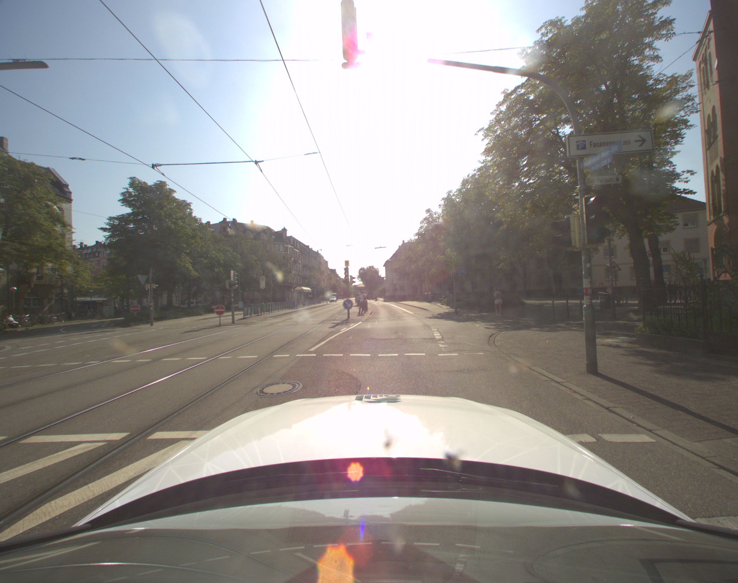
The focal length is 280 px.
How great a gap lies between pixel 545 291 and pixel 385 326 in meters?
40.2

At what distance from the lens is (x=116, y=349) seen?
953 centimetres

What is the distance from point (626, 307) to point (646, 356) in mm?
15878

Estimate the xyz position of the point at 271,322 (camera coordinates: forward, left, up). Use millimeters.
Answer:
(17762, 6602, -2082)

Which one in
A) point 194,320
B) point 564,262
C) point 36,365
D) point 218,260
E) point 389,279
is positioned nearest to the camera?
point 36,365

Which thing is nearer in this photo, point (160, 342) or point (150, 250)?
point (160, 342)

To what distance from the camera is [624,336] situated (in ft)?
24.6

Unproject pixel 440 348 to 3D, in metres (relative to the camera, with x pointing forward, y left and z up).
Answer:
(7.63, -1.84, -1.60)

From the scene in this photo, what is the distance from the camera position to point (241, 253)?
4494 centimetres

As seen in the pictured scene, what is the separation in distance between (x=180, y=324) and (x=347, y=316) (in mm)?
14414

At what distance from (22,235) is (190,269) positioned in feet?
42.0

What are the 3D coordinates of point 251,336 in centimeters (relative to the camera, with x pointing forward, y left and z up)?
(1113, 493, -187)

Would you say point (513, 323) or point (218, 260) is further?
point (218, 260)

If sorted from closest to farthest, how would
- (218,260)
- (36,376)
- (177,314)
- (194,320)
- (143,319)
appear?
1. (36,376)
2. (143,319)
3. (194,320)
4. (177,314)
5. (218,260)

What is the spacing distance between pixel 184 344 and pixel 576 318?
53.9 ft

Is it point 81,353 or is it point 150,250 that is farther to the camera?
point 150,250

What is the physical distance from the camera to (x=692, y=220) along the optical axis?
112ft

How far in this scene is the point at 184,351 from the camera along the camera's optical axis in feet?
27.7

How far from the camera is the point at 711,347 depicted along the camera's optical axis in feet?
16.7

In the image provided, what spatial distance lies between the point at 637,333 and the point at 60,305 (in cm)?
5717

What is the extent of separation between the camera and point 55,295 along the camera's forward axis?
34.4 m

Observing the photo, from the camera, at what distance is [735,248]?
7.66 meters

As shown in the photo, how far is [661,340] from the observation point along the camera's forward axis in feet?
19.3
